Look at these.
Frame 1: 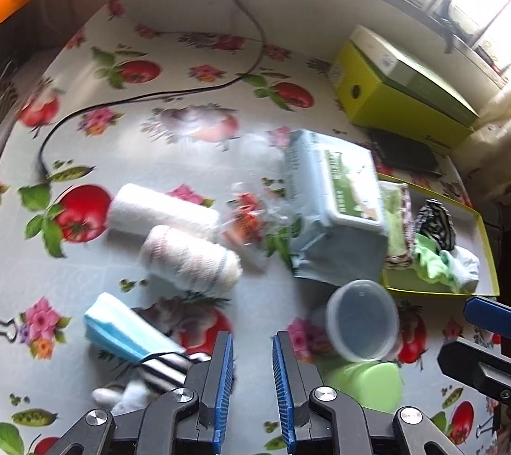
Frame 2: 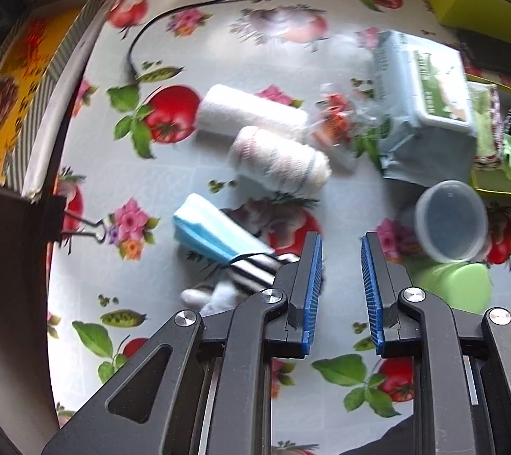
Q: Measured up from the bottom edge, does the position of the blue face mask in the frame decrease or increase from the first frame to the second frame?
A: Increase.
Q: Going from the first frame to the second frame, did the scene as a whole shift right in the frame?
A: Yes.
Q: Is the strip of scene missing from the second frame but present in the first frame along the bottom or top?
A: Top.
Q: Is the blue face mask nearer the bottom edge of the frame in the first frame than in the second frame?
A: Yes.
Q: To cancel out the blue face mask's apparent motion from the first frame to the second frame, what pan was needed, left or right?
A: Right.
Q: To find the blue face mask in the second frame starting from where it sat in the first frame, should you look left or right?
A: Right.
